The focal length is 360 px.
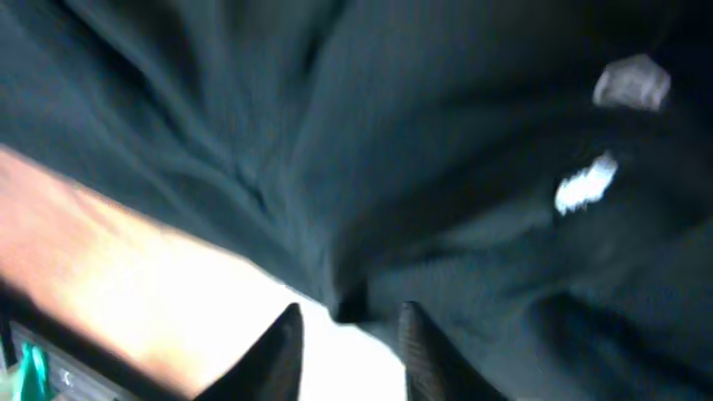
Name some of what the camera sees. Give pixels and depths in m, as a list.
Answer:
- small white tag (585, 183): 0.137 m

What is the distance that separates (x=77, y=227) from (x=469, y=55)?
0.985 feet

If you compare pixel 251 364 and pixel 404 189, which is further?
pixel 404 189

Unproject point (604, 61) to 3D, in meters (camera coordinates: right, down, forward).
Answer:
(0.089, -0.048, 0.127)

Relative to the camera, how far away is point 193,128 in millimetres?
202

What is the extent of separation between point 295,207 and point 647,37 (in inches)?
6.26

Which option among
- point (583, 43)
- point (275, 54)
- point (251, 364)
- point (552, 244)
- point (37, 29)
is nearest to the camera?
point (251, 364)

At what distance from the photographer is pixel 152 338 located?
28.5 cm

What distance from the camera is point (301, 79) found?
17.1 cm

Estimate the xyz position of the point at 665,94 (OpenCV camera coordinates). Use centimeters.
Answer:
(10.7, -3.6, 12.2)

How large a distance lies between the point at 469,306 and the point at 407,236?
0.04 metres

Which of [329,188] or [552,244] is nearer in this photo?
[552,244]

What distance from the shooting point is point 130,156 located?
8.72 inches

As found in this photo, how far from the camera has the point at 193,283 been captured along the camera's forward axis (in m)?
0.25

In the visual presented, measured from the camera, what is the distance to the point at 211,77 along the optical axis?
0.623ft

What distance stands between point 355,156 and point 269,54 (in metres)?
0.06

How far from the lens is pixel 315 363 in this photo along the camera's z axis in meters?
0.23

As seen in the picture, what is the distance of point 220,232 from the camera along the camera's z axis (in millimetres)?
209
